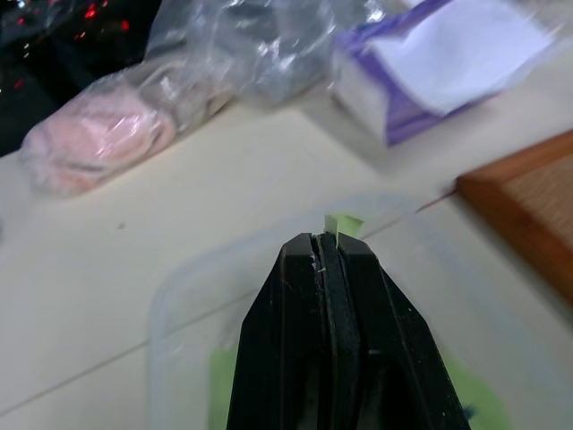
Say which is nearer to the lens: the point at column 404, row 55 or the point at column 316, row 60.
Answer:
The nearer one is the point at column 404, row 55.
Find the distance between the point at column 354, row 260 and the point at column 294, row 13. Use millimetres.
Answer:
Roughly 382 mm in a straight line.
How far is the point at column 375, row 159 from the point at column 218, row 98 (millimetres)?
Answer:
About 188 mm.
Give the depth of the point at column 375, row 159 relative to the camera. Use millimetres.
Answer:
The camera is 290 mm from the point at column 375, row 159.
Length of the straight line joining the point at column 316, row 60 and the point at column 491, row 227 (millimetres)?
Answer:
Approximately 233 mm.
Tell me which of the point at column 294, row 13 and the point at column 354, row 260 sits nearer to the lens.
Answer:
The nearer one is the point at column 354, row 260.
As seen in the photo, which lies farther from the camera: the point at column 218, row 98 or the point at column 491, row 227?
Answer:
I'd go with the point at column 218, row 98.
